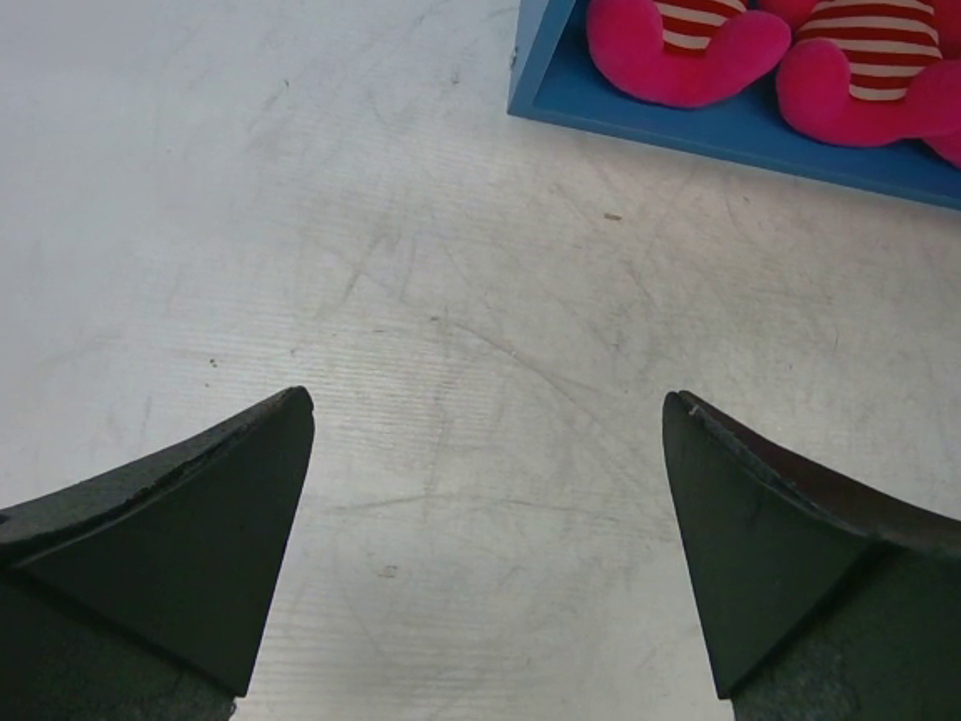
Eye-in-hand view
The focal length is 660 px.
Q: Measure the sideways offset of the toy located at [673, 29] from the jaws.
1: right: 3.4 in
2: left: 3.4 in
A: 1
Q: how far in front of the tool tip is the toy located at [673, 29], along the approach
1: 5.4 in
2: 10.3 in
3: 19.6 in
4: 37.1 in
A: 2
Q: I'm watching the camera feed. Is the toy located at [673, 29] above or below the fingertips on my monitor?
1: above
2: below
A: 1
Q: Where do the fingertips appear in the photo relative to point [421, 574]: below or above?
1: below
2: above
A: 2
